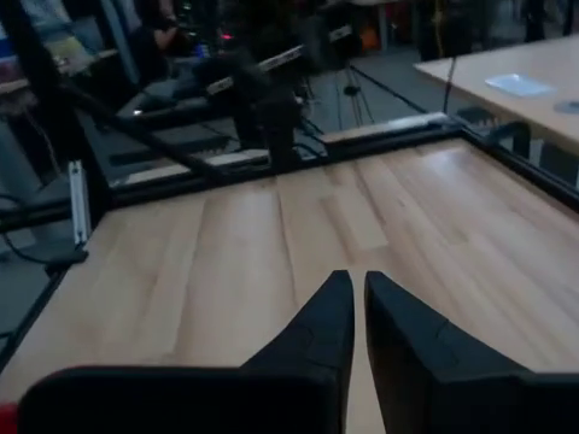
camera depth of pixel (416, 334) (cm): 6.8
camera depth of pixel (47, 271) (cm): 60.0
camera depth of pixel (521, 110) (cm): 73.9
